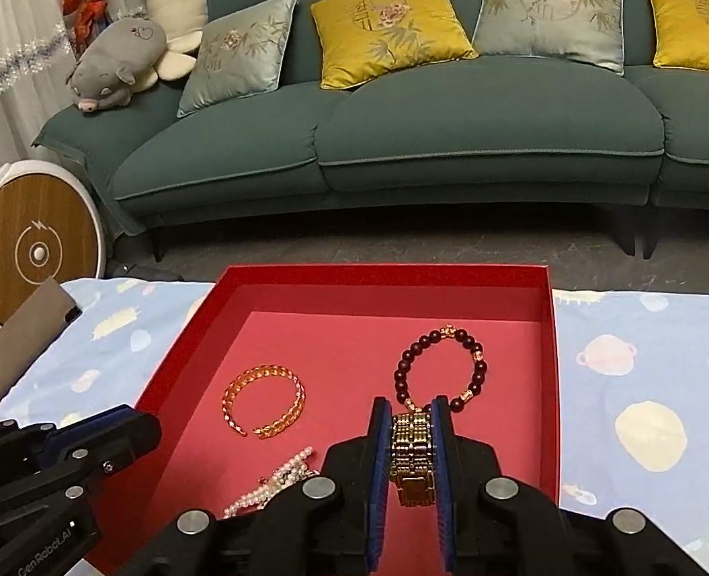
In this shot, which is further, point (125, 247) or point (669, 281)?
point (125, 247)

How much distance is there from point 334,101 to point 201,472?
895 mm

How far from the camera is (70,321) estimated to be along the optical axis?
0.437 m

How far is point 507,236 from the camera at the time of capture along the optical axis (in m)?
0.988

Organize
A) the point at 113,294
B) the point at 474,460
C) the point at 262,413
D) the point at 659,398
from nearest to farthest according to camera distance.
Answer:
the point at 474,460 → the point at 659,398 → the point at 262,413 → the point at 113,294

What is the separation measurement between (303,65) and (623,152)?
0.977 metres

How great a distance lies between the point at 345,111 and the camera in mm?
846

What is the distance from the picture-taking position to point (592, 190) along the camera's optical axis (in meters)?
0.711

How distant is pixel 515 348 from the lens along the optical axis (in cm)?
25.6

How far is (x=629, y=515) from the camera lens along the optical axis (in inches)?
2.17

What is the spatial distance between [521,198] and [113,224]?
1225 mm

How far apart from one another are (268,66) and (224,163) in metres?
0.416

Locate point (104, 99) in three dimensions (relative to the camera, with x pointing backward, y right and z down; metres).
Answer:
(-1.024, -0.801, -0.583)

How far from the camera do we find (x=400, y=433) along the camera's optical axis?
0.381 ft

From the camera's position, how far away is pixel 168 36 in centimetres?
133.6

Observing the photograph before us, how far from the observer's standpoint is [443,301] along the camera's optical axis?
0.281 m

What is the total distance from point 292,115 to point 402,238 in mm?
430

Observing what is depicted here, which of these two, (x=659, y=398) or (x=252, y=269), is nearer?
(x=659, y=398)

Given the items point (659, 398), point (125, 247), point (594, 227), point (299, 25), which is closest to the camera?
point (659, 398)

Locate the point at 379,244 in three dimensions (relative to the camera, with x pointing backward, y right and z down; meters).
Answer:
(-1.089, 0.065, -0.114)

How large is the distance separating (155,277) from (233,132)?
1.707 ft

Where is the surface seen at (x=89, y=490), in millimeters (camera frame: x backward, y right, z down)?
(-109, -95, 68)

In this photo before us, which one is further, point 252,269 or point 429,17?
point 429,17
